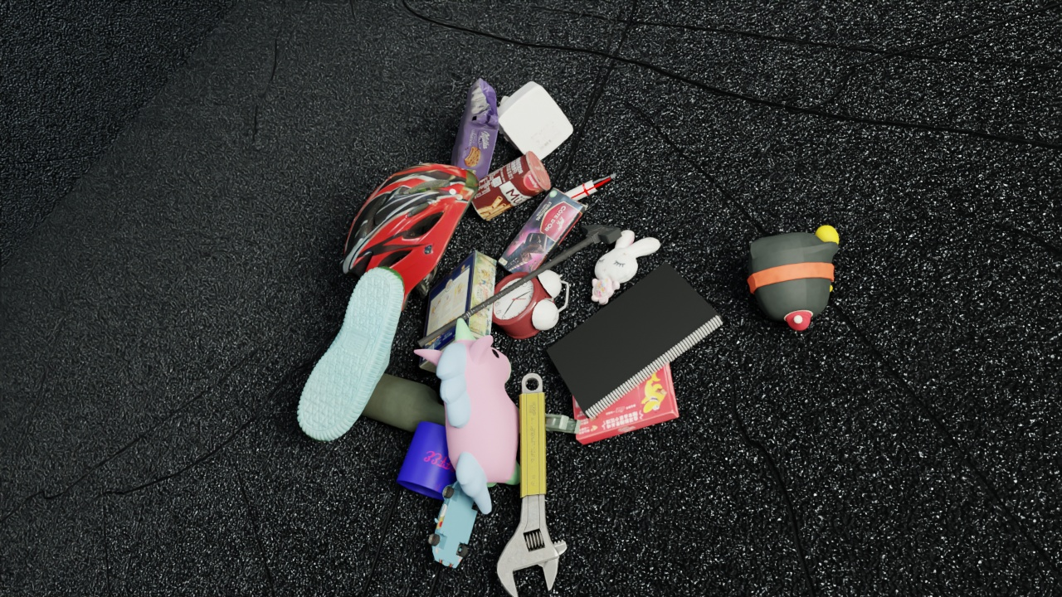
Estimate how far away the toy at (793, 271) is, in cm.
89.2
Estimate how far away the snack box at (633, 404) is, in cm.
97.1
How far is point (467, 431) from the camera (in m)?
0.92
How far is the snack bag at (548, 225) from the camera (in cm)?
119.2
